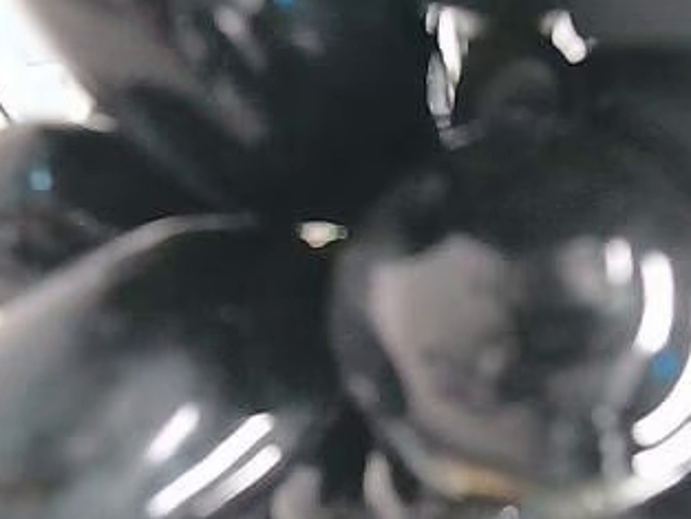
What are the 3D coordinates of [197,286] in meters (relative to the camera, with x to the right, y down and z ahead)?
(-0.013, 0.003, 0.065)

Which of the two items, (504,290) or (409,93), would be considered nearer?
(504,290)

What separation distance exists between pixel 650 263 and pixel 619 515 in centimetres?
3.1

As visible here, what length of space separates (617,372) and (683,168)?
0.071 feet

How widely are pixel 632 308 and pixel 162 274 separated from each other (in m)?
0.040

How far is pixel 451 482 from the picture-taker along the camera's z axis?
2.29 inches

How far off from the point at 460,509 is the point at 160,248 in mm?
37

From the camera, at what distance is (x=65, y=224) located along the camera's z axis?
0.080 metres

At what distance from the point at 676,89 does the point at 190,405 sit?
0.157 ft

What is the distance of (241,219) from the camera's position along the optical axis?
0.074 metres

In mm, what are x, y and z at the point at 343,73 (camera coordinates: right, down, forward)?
(0, -16, 66)

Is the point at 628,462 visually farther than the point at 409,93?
No

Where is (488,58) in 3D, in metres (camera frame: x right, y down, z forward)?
(0.015, -0.020, 0.074)

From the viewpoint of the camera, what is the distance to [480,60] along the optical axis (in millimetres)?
75

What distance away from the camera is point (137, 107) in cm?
7.1

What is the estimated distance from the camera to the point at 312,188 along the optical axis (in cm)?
7.3

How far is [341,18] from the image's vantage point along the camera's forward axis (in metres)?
0.065

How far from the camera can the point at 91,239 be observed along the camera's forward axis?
80mm

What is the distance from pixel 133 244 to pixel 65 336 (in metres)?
0.012

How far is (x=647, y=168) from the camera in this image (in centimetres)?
5.6
